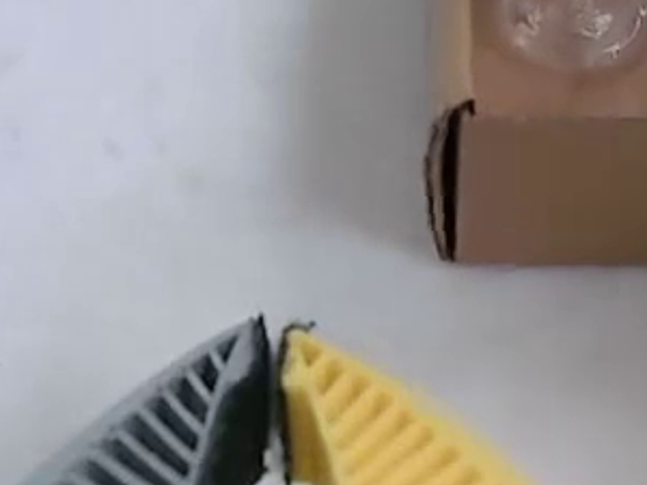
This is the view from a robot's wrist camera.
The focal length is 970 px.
farther of the spot at pixel (x=486, y=352) and the spot at pixel (x=596, y=18): The spot at pixel (x=596, y=18)
Distance (the spot at pixel (x=5, y=113), the spot at pixel (x=313, y=78)): 7.7 centimeters
camera range to the spot at pixel (x=7, y=102): 24.5 centimeters
the spot at pixel (x=102, y=460) ↔ the spot at pixel (x=486, y=352) distance: 11.0 centimeters
the spot at pixel (x=173, y=266)–the spot at pixel (x=7, y=102) distance: 6.9 centimeters
